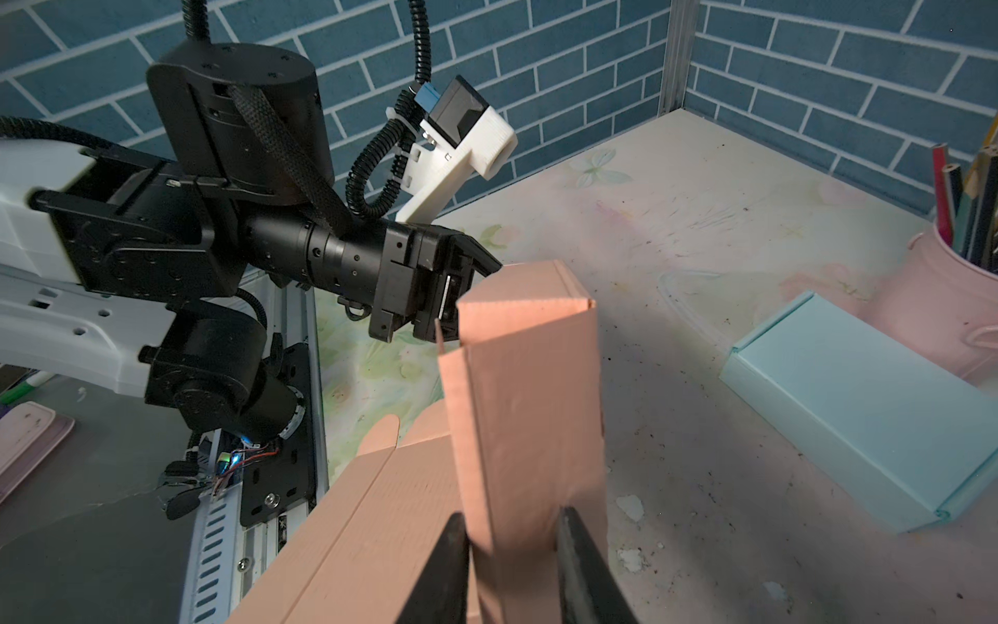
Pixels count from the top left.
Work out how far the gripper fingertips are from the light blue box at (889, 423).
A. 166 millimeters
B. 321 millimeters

B. 321 millimeters

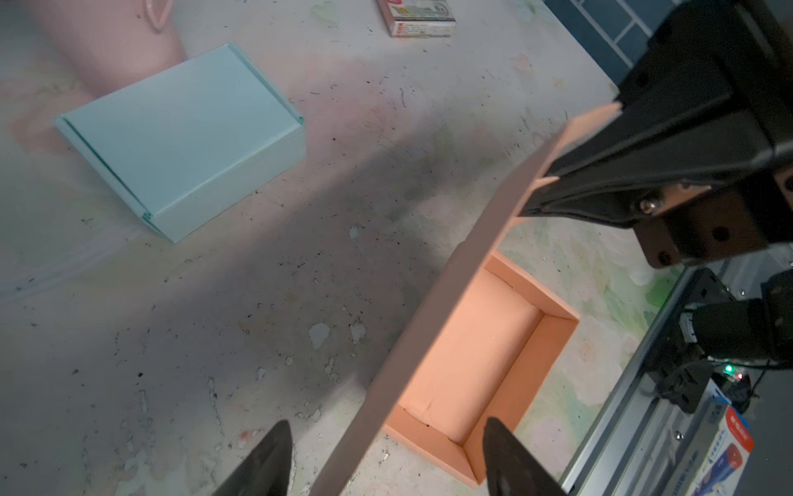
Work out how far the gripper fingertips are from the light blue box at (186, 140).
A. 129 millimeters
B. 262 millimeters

B. 262 millimeters

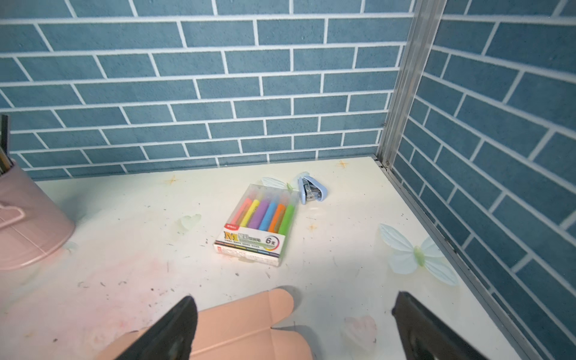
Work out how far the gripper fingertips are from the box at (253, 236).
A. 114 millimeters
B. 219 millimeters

B. 219 millimeters

